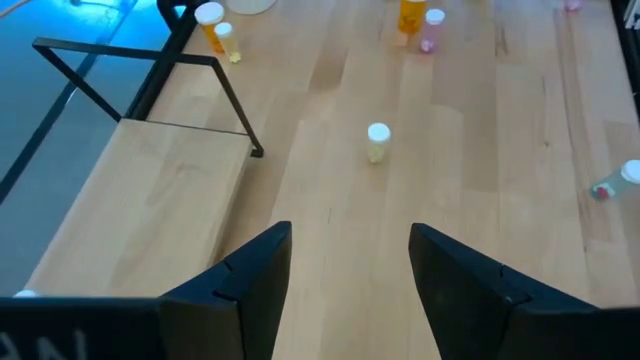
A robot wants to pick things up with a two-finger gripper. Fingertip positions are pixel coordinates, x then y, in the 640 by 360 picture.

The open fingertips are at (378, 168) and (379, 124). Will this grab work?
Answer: Yes

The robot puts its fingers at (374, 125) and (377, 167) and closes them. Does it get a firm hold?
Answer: Yes

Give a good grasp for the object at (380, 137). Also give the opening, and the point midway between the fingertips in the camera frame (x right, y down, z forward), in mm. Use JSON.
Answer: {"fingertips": [[358, 143], [395, 148]], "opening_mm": 47, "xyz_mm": [70, -48, 419]}

